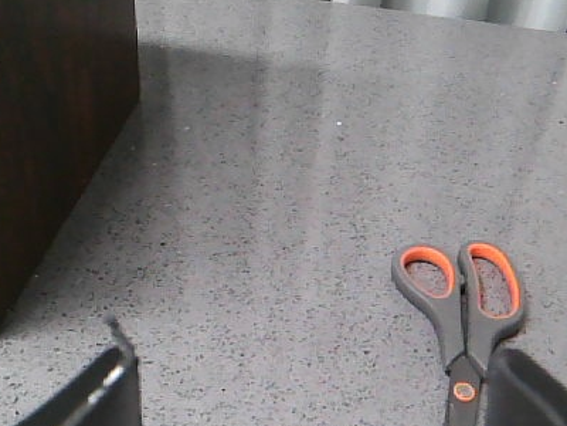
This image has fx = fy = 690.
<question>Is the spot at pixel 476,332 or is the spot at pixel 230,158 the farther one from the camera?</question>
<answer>the spot at pixel 230,158</answer>
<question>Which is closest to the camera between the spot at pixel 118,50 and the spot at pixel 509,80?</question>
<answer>the spot at pixel 118,50</answer>
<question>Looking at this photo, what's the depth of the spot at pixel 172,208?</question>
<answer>~45.3 centimetres</answer>
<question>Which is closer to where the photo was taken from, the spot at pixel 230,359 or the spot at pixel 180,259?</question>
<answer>the spot at pixel 230,359</answer>
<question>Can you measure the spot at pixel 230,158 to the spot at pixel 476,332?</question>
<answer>~21.8 centimetres</answer>
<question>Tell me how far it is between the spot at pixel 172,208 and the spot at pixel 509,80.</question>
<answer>~34.7 centimetres</answer>
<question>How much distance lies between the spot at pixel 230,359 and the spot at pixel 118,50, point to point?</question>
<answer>~23.9 centimetres</answer>
